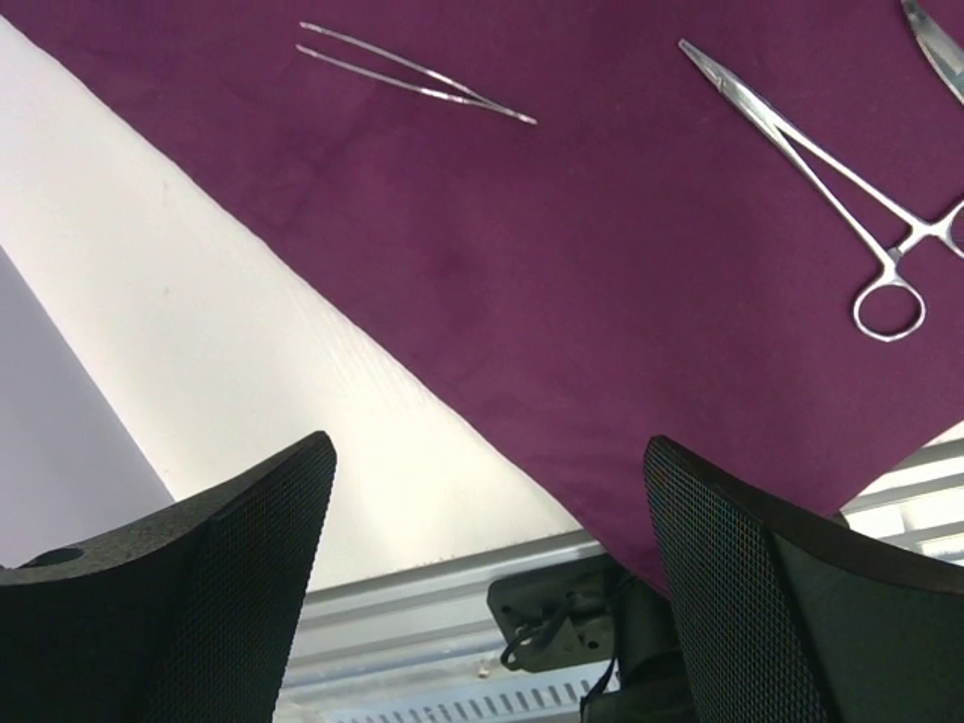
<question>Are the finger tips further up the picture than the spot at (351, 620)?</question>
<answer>yes</answer>
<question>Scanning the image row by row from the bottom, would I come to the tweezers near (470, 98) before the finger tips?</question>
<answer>no</answer>
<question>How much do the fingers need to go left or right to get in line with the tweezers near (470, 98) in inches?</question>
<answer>left 0.3 inches</answer>
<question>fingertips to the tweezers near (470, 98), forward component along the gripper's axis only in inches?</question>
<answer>approx. 6.4 inches</answer>
